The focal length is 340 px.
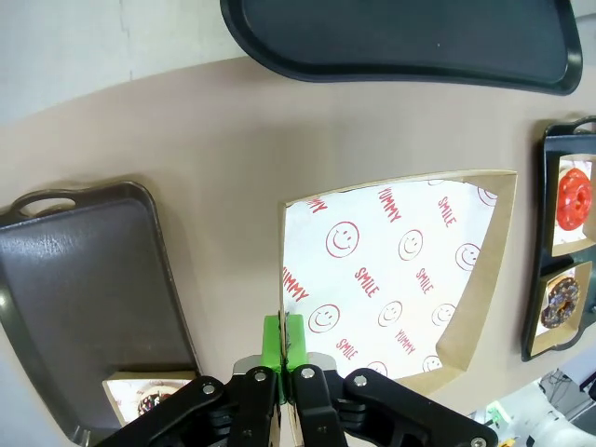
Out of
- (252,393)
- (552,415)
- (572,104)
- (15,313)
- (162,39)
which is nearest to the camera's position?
(252,393)

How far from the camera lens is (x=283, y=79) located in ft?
1.05

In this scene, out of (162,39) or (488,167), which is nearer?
(162,39)

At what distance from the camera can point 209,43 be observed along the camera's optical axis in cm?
30.2

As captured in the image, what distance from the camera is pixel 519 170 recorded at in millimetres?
383

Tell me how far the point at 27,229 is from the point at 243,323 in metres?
0.30

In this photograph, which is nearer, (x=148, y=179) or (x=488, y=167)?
(x=148, y=179)

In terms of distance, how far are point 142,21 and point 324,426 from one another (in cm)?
38.1

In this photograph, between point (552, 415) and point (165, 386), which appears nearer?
point (165, 386)

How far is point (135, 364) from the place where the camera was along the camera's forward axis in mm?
379

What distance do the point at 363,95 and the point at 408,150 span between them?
0.259ft

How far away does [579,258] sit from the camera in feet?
1.44

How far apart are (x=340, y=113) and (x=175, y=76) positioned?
0.18m

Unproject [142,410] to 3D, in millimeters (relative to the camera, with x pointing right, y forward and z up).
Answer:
(-201, 362, -237)

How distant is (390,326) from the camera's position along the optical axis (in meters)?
0.18

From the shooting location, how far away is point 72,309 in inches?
13.72

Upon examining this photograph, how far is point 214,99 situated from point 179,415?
303mm

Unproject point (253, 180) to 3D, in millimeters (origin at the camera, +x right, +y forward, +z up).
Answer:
(-45, 344, 49)

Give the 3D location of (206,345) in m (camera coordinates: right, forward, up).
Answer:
(-0.111, 0.386, -0.144)

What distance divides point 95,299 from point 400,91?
0.43 meters

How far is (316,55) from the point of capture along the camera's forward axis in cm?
30.3

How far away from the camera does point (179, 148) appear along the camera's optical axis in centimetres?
32.5

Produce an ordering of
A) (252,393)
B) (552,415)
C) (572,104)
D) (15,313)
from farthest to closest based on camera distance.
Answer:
(552,415) → (572,104) → (15,313) → (252,393)
